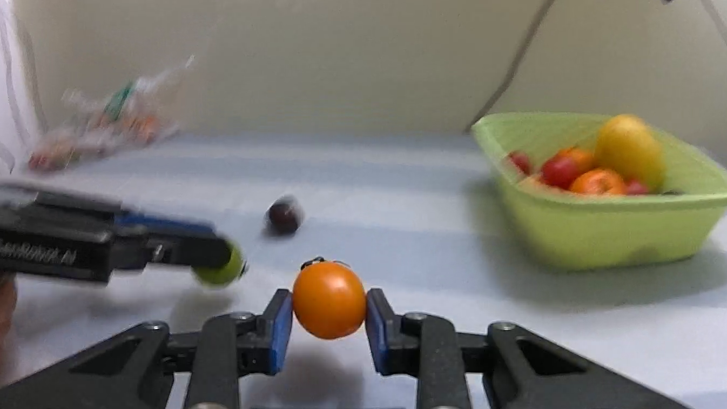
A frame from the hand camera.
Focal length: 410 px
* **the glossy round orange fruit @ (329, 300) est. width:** 2.5 cm
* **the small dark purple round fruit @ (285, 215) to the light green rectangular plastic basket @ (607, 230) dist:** 20.0 cm
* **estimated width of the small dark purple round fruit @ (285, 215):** 2.4 cm
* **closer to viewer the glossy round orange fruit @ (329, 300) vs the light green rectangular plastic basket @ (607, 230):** the glossy round orange fruit
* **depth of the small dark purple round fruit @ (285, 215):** 27.5 cm
